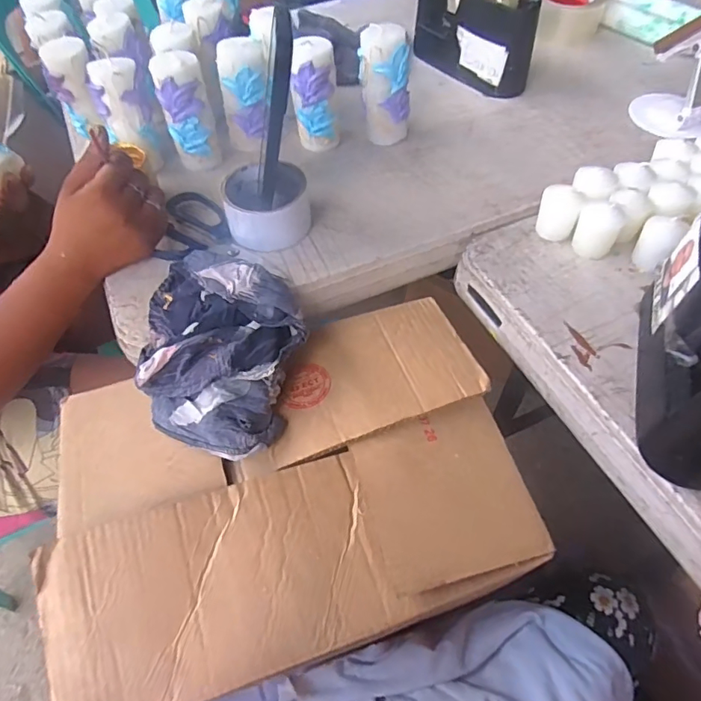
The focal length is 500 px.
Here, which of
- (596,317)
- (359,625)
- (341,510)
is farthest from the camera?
(596,317)

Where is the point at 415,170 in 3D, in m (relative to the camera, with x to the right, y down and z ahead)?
(0.074, -0.206, 0.568)

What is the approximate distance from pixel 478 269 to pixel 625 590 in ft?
1.058

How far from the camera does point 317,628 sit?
0.346 m

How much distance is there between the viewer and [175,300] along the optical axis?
0.435 metres

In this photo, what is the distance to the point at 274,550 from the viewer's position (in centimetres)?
36.7

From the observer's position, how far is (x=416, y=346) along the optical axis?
1.527 feet

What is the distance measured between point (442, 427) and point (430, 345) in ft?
0.269

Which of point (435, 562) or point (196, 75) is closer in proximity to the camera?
point (435, 562)

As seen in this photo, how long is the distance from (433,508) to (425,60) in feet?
2.086

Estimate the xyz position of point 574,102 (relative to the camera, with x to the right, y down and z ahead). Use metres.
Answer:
(0.292, -0.323, 0.648)

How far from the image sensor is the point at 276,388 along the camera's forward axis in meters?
0.419

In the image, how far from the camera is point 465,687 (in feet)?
1.285

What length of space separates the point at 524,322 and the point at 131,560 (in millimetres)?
362

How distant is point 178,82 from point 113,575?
1.473 feet

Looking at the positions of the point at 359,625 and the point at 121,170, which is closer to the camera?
the point at 359,625

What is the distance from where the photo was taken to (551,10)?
707 mm

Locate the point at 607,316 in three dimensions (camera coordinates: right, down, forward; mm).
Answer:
(222, -29, 430)

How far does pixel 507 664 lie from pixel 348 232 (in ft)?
1.342

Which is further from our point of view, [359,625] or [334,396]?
[334,396]

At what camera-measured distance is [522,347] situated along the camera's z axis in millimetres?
437

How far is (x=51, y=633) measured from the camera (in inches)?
13.08

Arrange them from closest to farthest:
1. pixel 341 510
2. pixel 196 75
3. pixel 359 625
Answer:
pixel 359 625
pixel 341 510
pixel 196 75
